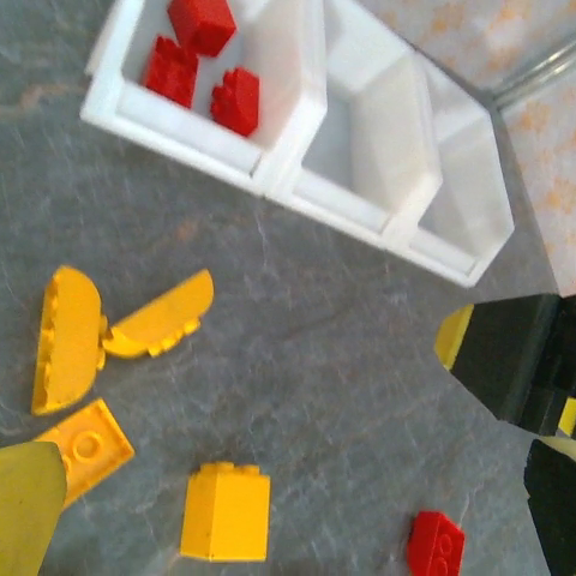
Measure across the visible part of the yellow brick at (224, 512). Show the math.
Actual size ≈ 4.4 cm
Edge pixels: (184, 508), (269, 517)
Apparent size = sqrt((269 - 184)^2 + (517 - 508)^2) = 85 px
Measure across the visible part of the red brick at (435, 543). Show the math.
Actual size ≈ 4.1 cm
Edge pixels: (407, 543), (465, 543)
Apparent size = 465 - 407 = 58 px
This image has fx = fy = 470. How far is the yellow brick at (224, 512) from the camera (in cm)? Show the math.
Distance from the camera = focal length * actual size / apparent size = 470 * 4.4 / 85 = 24.3 cm
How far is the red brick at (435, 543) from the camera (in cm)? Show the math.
Distance from the camera = focal length * actual size / apparent size = 470 * 4.1 / 58 = 33.2 cm
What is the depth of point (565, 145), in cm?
71.0
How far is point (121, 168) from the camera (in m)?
0.287
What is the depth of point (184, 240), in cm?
29.8
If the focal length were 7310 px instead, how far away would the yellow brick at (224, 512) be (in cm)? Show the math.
Distance from the camera = focal length * actual size / apparent size = 7310 * 4.4 / 85 = 378.4 cm
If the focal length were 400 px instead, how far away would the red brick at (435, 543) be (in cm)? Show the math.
Distance from the camera = focal length * actual size / apparent size = 400 * 4.1 / 58 = 28.3 cm
